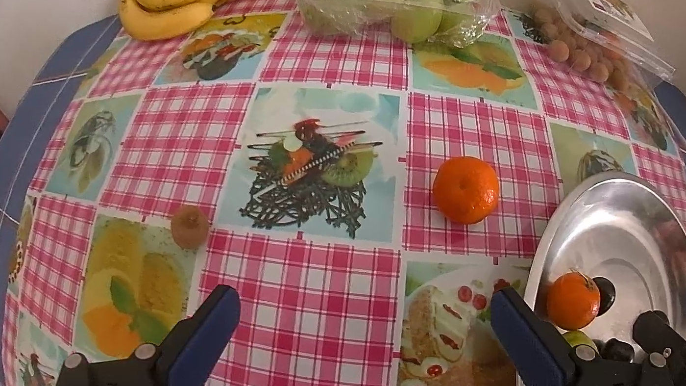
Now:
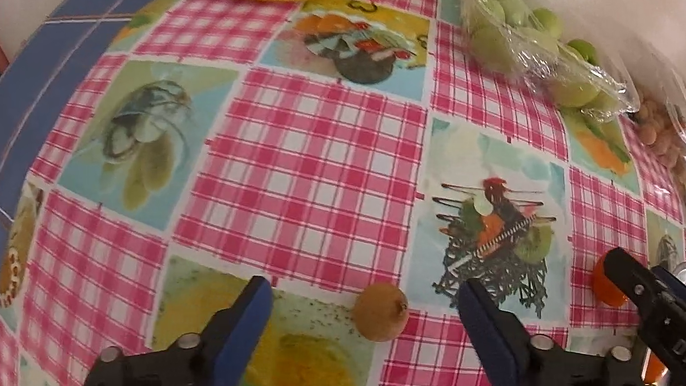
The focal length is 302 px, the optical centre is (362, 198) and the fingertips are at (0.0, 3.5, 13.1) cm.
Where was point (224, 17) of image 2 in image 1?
[141, 58]
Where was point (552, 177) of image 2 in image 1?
[382, 106]
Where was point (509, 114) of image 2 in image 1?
[335, 65]
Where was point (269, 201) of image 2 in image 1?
[147, 171]
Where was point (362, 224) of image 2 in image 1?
[196, 173]
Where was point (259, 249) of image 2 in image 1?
[139, 201]
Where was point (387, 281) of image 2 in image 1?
[207, 210]
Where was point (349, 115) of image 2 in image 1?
[199, 104]
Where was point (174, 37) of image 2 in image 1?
[110, 80]
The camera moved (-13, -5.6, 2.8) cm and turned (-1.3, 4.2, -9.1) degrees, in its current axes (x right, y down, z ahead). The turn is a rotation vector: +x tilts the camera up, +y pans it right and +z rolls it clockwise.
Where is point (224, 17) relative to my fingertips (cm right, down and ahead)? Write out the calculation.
Match in image 1: (141, 58)
Lens distortion: too large to triangulate
Estimated depth ≈ 20.3 cm
Right of the camera ≈ -11.7 cm
Down from the camera ≈ -15.4 cm
Offset = (right, down, depth) - fingertips = (-11.7, -15.4, 20.3) - (0.0, 3.5, 13.1) = (-11.7, -18.9, 7.2) cm
Between the fingers? no
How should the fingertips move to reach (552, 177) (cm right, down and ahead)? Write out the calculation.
Match in image 1: (382, 106)
Lens distortion: too large to triangulate
Estimated depth ≈ 18.9 cm
Right of the camera ≈ 14.0 cm
Down from the camera ≈ -1.6 cm
Offset = (right, down, depth) - fingertips = (14.0, -1.6, 18.9) - (0.0, 3.5, 13.1) = (14.0, -5.1, 5.8) cm
Between the fingers? no
